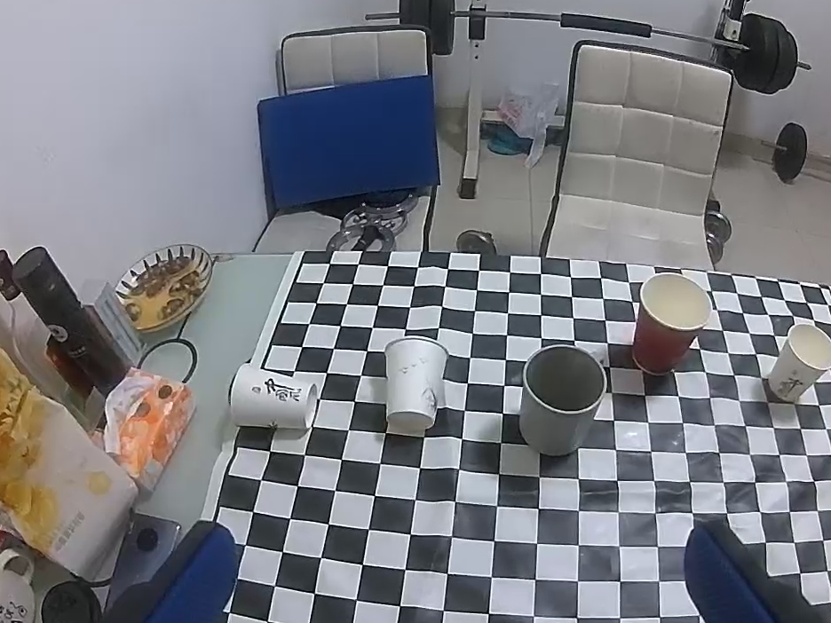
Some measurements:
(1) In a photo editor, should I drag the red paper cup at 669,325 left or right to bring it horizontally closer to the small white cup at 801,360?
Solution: right
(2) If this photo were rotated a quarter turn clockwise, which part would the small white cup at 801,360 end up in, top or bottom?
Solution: bottom
